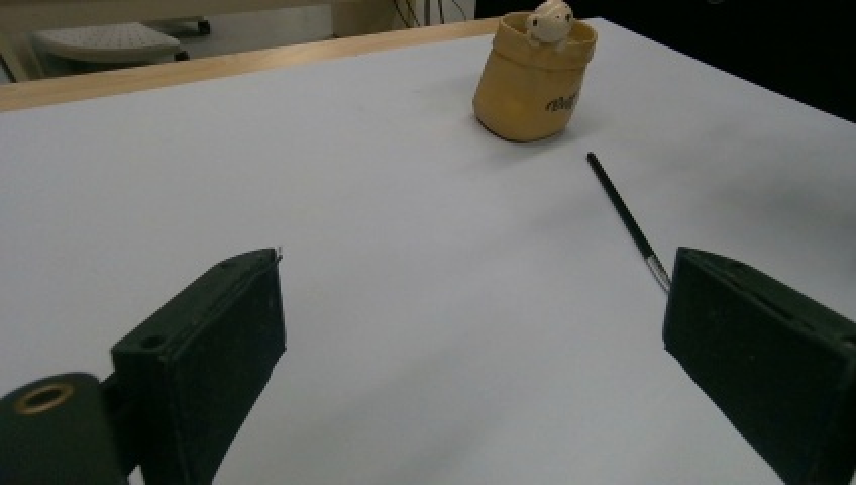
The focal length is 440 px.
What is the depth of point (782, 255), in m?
0.283
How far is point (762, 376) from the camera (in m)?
0.069
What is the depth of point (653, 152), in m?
0.362
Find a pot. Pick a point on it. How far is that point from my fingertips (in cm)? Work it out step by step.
Where the fingertips would meet: at (465, 271), depth ≈ 11.4 cm
Pot: at (533, 79), depth ≈ 31.4 cm
Forward = object depth - fingertip depth = 31.4 - 11.4 = 20.0 cm
Right of the fingertips ≈ 6.6 cm
Down from the fingertips ≈ -12.4 cm
Total distance = sqrt(forward^2 + right^2 + down^2) = sqrt(20.0^2 + 6.6^2 + (-12.4)^2) = 24.4 cm
